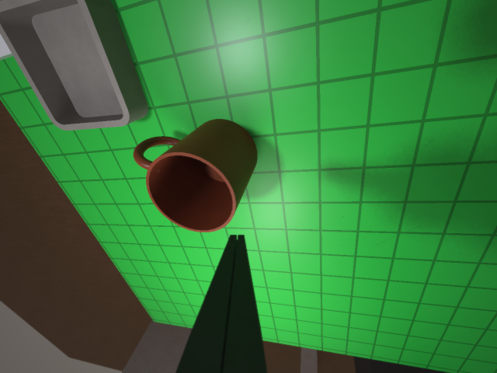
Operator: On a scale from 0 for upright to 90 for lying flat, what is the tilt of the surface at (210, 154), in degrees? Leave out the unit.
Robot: 0
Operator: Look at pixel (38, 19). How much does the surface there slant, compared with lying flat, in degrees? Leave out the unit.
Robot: 0
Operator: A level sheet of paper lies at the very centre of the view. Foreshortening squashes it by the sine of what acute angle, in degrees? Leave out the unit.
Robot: 55
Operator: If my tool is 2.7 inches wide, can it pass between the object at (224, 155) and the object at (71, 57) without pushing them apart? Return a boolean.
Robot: false
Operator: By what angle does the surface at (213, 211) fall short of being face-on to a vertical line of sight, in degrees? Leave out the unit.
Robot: 90
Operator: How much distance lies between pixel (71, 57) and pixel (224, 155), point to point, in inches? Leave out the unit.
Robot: 9.5
